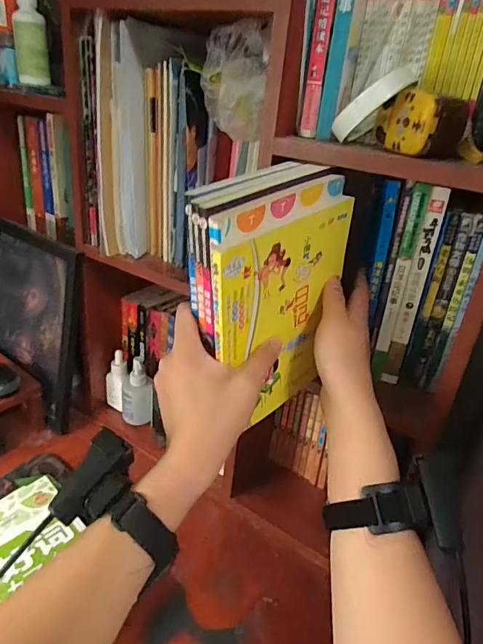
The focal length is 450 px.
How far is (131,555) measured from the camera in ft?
1.11

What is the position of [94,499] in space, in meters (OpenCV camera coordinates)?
(-0.114, 0.137, 0.353)

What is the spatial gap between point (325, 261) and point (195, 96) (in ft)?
0.86

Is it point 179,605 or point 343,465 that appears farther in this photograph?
point 179,605

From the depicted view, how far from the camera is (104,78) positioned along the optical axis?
544 mm

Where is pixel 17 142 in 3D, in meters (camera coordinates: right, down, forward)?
(-0.386, -0.310, 0.758)

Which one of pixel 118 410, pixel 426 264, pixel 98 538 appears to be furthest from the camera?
pixel 118 410

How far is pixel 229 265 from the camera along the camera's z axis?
0.34 meters

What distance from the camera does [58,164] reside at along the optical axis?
0.74 m

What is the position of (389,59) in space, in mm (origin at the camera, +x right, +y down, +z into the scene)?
(151, -268, 441)

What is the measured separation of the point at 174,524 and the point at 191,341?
0.485ft

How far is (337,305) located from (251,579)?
39.0cm

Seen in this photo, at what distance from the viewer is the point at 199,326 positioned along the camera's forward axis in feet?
1.34

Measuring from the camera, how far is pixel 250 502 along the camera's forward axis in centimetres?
69.0

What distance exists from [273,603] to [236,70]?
2.035 ft

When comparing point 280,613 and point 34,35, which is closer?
point 280,613

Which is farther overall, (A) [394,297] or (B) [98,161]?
(B) [98,161]

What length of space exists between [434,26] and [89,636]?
58.0cm

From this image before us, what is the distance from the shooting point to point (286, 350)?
0.46 meters

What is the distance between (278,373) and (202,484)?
14.4 cm

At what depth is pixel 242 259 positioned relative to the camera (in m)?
0.35

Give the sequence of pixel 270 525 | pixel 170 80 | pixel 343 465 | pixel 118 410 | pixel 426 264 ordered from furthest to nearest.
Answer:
pixel 118 410 → pixel 270 525 → pixel 170 80 → pixel 426 264 → pixel 343 465

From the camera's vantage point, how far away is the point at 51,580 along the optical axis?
31.8cm
